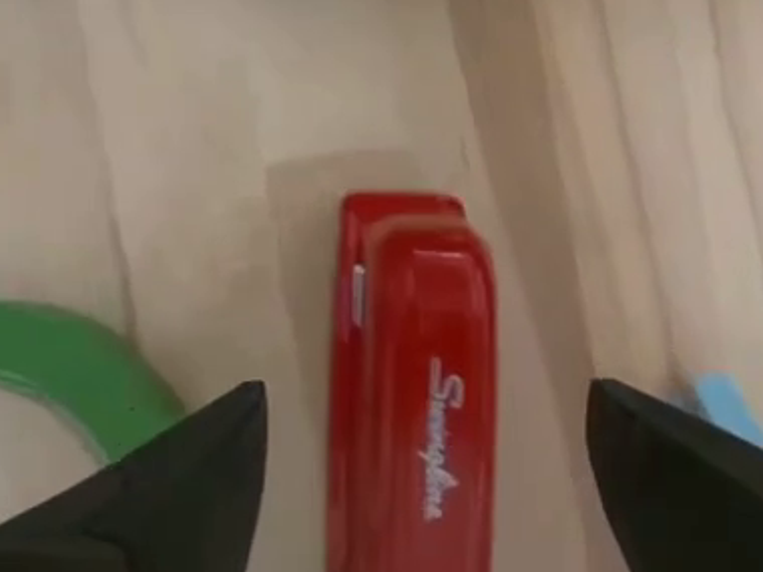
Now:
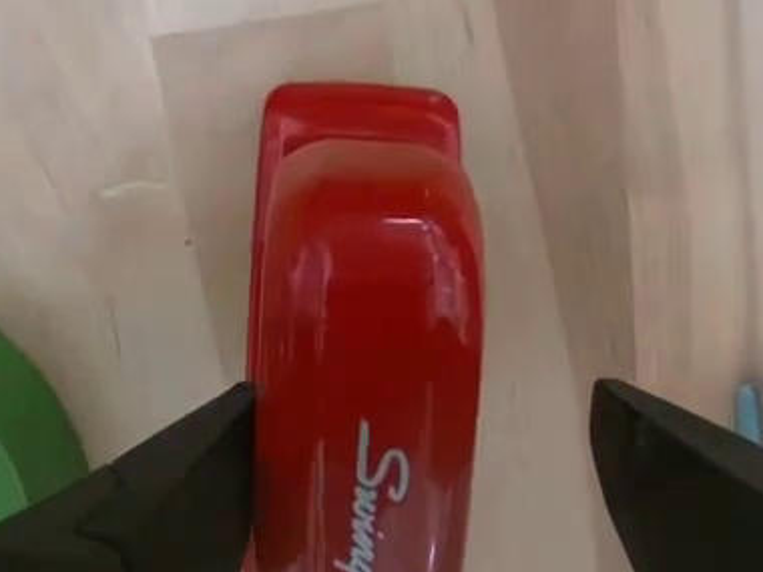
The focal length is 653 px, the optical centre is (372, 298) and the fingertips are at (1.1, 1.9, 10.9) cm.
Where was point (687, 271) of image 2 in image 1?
[620, 304]
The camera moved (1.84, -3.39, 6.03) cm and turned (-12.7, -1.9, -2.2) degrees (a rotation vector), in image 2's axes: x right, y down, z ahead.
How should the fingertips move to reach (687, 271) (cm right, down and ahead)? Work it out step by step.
Match in image 1: (620, 304)
Lens distortion: small
Corrected for the turn = (620, 304) rotated by (12.7, 1.9, 2.2) degrees = (653, 167)
Parallax in y = 167 - 271 = -104 px
Pixels from centre = 167 - 298 = -131 px
Depth = (focal length * move down - pixels from centre * move ahead) / parallax = (653 * (-3.39) - (-131) * 6.03) / (-104) = (-2213.67 - (-789.93)) / (-104) = -1423.74 / (-104) = 13.7 cm
Right of the camera = (x - centre x) * depth / focal length = (687 - 372) * 13.7 / 653 = 6.6 cm
Down from the camera = (y - centre y) * depth / focal length = (271 - 298) * 13.7 / 653 = -0.6 cm
From the fingertips = (right, down, depth) - fingertips = (6.6, -0.6, 13.7) - (1.1, 1.9, 10.9) = (5.5, -2.5, 2.8) cm
Between the fingers? no
